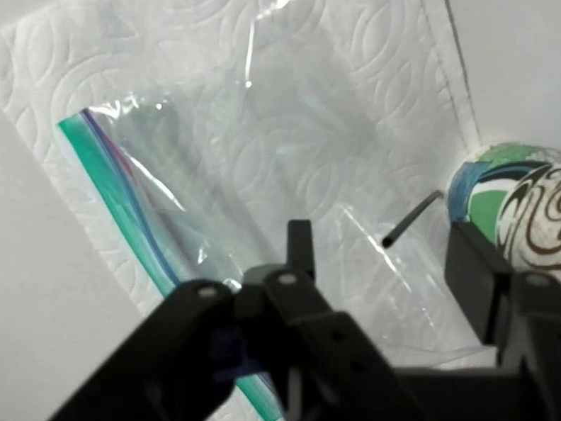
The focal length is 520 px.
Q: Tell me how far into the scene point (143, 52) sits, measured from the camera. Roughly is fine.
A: 21 centimeters
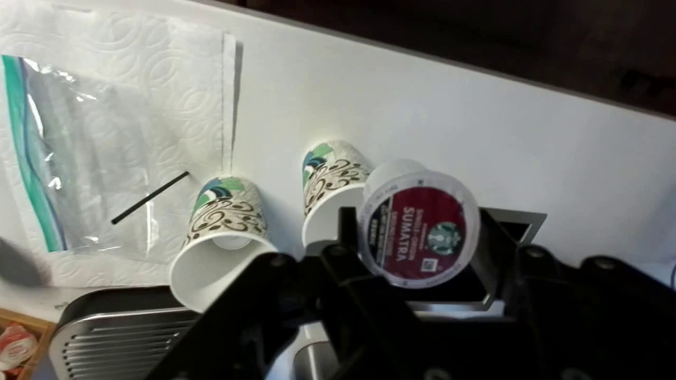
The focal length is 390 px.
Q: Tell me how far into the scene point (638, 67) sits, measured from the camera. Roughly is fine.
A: 143 centimeters
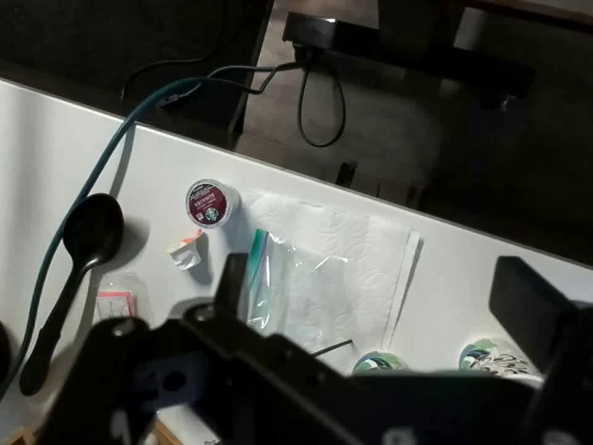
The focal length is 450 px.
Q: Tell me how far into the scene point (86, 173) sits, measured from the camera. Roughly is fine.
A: 52 centimeters
